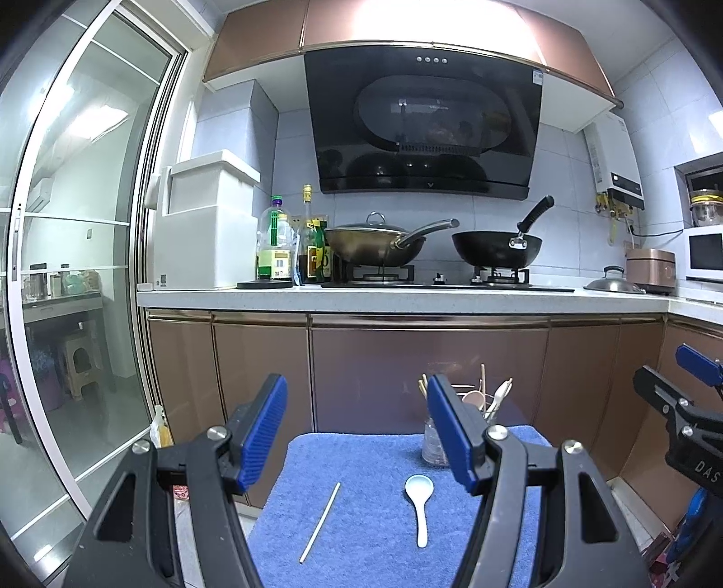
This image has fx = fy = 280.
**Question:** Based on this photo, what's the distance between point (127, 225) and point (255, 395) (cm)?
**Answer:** 78.0

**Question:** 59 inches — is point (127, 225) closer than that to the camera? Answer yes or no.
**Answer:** yes

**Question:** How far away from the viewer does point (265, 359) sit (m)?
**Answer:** 0.603

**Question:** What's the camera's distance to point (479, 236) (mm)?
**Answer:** 724

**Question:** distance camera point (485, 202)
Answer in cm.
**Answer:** 102.3

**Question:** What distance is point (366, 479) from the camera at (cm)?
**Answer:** 44.0

